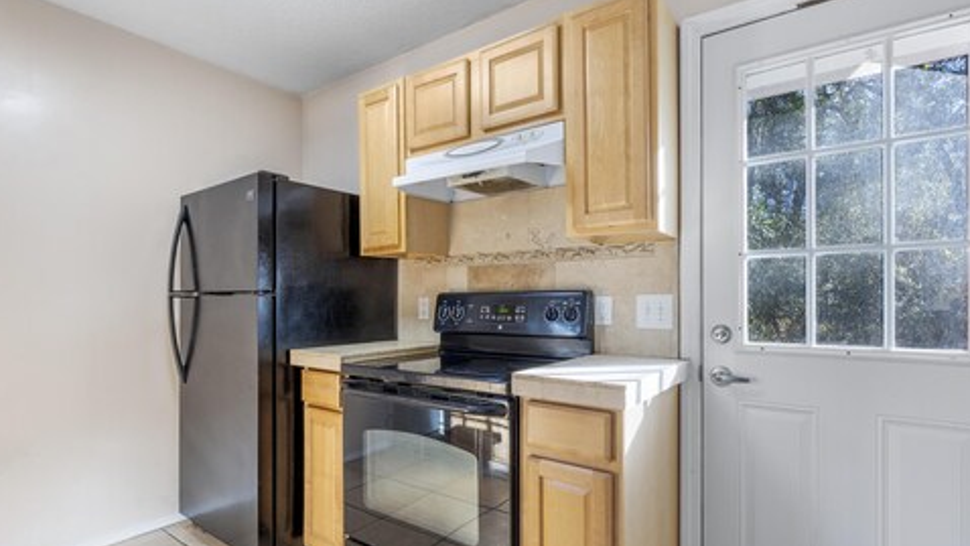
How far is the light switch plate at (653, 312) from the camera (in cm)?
187.9
